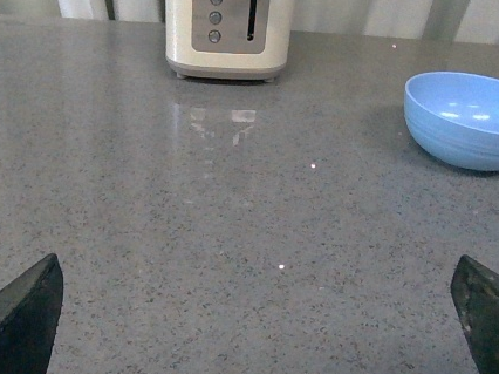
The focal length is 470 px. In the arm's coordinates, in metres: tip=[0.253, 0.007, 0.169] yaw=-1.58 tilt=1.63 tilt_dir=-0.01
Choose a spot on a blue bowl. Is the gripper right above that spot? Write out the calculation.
Blue bowl: pixel (473, 140)
Where the gripper would land: below the picture
Gap right in the picture ≈ 0.206 m
Gap up in the picture ≈ 0.262 m
Picture right, in the arm's axes = (cos(yaw), sin(yaw)) = (cos(-1.58), sin(-1.58)) = (-0.009, -1.000)
Picture up, in the arm's axes = (-sin(yaw), cos(yaw)) = (1.000, -0.009)
Move = gap right × picture right + gap up × picture up = 0.206 × (-0.009, -1.000) + 0.262 × (1.000, -0.009) = (0.260, -0.208) m
Goal = tip + move = (0.253, 0.007) + (0.260, -0.208) = (0.513, -0.201) m
Distance to move = √(0.260² + (-0.208)²) = 0.333 m
Lined up (within 0.02 m)? 0.333 ≥ 0.02, so no
